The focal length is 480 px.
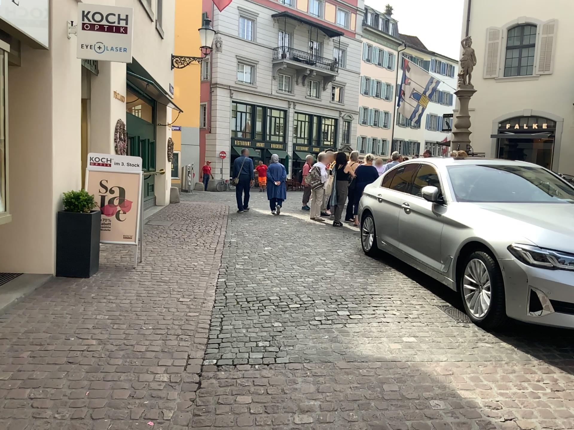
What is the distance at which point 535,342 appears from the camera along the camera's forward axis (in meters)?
3.46

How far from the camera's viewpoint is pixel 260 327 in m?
3.82

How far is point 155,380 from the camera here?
9.45 feet

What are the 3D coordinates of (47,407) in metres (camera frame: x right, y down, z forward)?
(-1.24, 1.01, 2.51)

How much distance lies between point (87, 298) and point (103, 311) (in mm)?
441

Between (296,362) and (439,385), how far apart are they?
2.97 feet

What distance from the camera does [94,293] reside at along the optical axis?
4512 mm

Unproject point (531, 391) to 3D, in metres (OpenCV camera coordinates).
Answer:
(1.46, 1.04, 2.80)

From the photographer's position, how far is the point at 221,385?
285 cm

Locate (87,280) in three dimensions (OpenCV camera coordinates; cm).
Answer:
(-203, 68, 497)

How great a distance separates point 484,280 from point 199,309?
2411 mm

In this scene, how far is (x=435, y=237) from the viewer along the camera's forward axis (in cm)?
475

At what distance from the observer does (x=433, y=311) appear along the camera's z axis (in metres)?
4.27

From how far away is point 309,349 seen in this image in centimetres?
339

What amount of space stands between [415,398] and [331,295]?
79.1 inches

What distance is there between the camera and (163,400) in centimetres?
266
